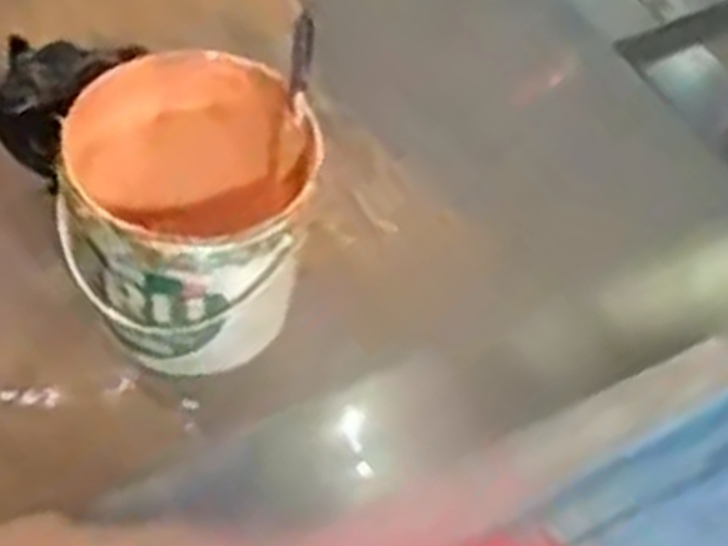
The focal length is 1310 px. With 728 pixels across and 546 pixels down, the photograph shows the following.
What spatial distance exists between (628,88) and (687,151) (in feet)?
0.193

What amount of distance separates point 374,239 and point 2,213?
21.6 cm

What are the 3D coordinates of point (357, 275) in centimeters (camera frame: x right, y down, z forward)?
(-0.4, 0.2, 76.3)

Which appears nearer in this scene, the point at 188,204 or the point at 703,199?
the point at 188,204

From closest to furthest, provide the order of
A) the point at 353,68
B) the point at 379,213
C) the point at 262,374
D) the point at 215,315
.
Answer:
the point at 215,315 < the point at 262,374 < the point at 379,213 < the point at 353,68

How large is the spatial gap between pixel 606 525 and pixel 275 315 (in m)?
0.211

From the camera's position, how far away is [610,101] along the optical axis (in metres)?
0.876

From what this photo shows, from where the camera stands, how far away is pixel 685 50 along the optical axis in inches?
40.55

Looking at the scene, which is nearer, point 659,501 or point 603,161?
point 659,501

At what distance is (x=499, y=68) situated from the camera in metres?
0.895

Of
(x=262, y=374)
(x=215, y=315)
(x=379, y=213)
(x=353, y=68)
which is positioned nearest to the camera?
(x=215, y=315)

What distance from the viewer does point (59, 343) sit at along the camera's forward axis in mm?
695

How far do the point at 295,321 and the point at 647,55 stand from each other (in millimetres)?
401

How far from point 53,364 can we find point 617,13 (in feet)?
1.649

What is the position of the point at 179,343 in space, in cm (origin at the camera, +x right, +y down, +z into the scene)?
(-9.5, 3.6, 66.8)

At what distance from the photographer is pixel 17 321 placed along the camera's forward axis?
27.71 inches

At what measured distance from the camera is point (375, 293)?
0.759m

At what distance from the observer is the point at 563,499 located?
2.213ft

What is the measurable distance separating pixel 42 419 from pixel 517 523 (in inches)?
9.91

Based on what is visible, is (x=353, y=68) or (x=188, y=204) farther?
(x=353, y=68)

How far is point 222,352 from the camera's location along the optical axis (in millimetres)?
719

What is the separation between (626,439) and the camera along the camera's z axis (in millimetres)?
682

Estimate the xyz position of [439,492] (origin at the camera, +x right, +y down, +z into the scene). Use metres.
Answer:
(0.038, 0.110, 0.656)
